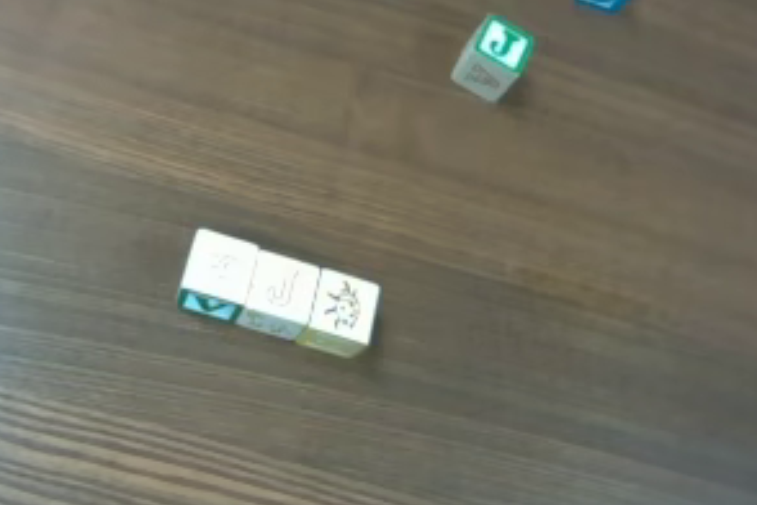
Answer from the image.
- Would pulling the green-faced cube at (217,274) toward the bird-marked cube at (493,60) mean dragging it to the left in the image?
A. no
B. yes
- A.
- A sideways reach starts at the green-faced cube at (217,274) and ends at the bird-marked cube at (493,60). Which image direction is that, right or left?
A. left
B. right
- B.
